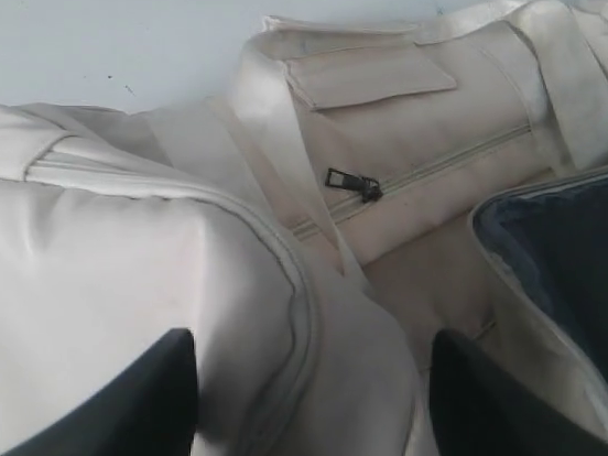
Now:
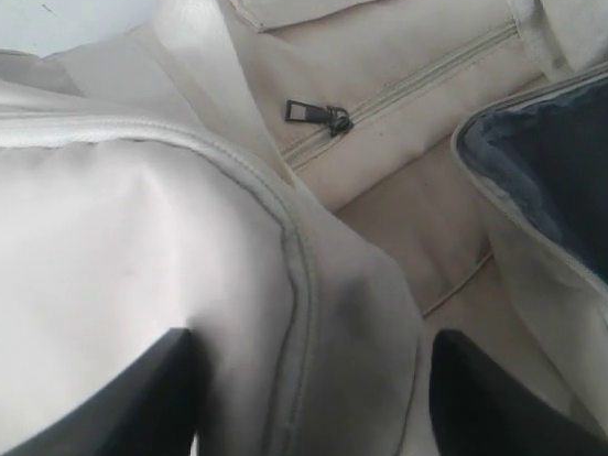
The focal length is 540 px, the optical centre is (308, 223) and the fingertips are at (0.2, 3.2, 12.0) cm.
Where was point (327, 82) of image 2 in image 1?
[364, 156]
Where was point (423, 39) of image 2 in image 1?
[448, 129]
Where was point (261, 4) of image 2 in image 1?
[315, 88]
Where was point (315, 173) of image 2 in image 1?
[348, 232]
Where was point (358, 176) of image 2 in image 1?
[383, 238]
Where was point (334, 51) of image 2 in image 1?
[371, 131]
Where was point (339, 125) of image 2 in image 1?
[371, 193]
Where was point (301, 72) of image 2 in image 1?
[342, 147]
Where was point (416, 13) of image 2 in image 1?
[444, 107]
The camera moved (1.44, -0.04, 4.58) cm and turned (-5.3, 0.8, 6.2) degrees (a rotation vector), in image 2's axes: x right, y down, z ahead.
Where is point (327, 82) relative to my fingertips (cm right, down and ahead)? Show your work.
In image 1: (364, 156)
Lens distortion: small
Corrected for the turn = (364, 156) rotated by (5.3, -0.8, -6.2) degrees = (347, 99)
Parallax in x = 347 - 327 = 20 px
Pixels from centre = 347 - 308 = 39 px
Depth = (focal length * move right - pixels from centre * move ahead) / parallax = (540 * 1.44 - 39 * 4.58) / 20 = (777.6 - 178.62) / 20 = 598.98 / 20 = 29.9 cm
Right of the camera = (x - centre x) * depth / focal length = (327 - 308) * 29.9 / 540 = 1.1 cm
Down from the camera = (y - centre y) * depth / focal length = (82 - 223) * 29.9 / 540 = -7.8 cm
Offset = (right, down, depth) - fingertips = (1.1, -7.8, 29.9) - (0.2, 3.2, 12.0) = (0.9, -11.0, 17.9) cm
Between the fingers? no
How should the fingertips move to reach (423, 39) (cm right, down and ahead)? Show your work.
In image 1: (448, 129)
Lens distortion: small
Corrected for the turn = (448, 129) rotated by (5.3, -0.8, -6.2) degrees = (429, 62)
Parallax in y = 62 - 39 = 23 px
Pixels from centre = 62 - 223 = -161 px
Depth = (focal length * move down - pixels from centre * move ahead) / parallax = (540 * (-0.04) - (-161) * 4.58) / 23 = (-21.6 - (-737.38)) / 23 = 715.78 / 23 = 31.1 cm
Right of the camera: about 6.5 cm
Down from the camera: about -10.5 cm
Offset = (right, down, depth) - fingertips = (6.5, -10.5, 31.1) - (0.2, 3.2, 12.0) = (6.3, -13.7, 19.1) cm
Between the fingers? no
